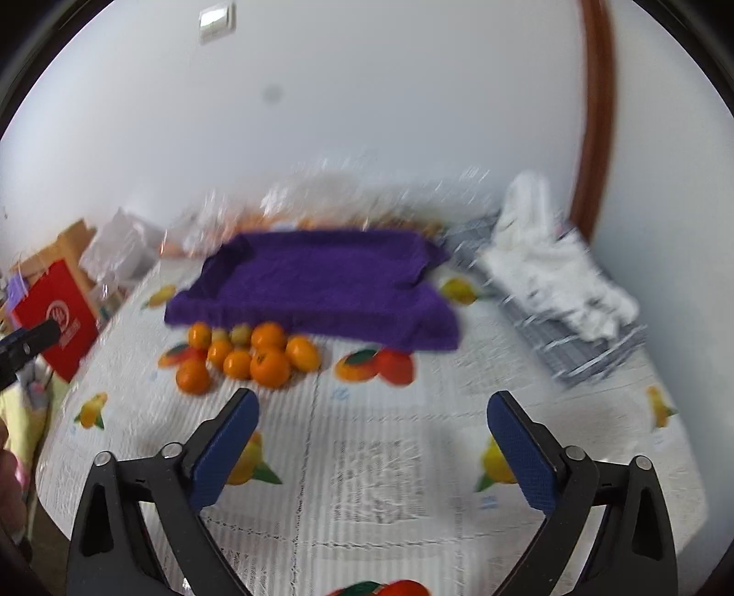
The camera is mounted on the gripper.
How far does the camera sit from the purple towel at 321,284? 0.398 meters
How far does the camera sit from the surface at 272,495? 0.188 meters
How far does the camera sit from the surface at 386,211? 0.473 meters
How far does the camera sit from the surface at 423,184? 0.420 meters
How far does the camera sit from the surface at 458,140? 0.466 meters
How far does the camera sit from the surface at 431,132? 0.459 meters
